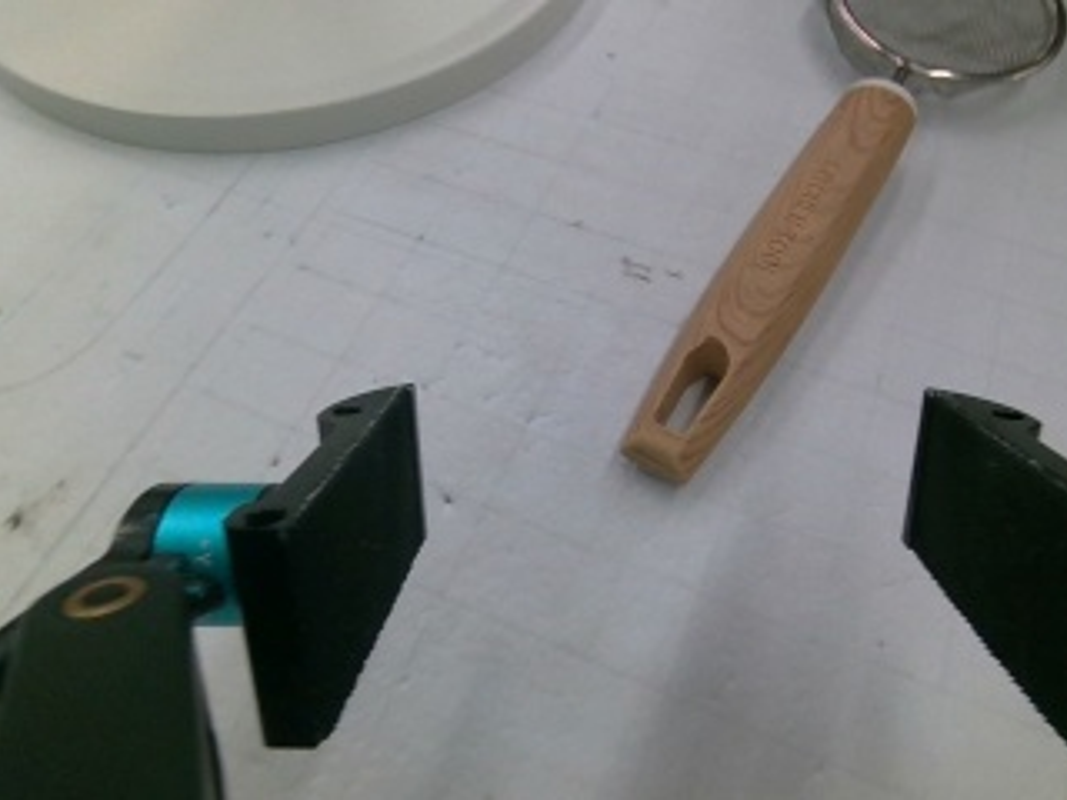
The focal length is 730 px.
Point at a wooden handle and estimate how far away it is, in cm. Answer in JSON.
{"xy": [771, 278], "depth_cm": 16.3}
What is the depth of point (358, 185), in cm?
19.8
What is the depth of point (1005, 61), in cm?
22.7
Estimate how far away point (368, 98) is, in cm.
20.0
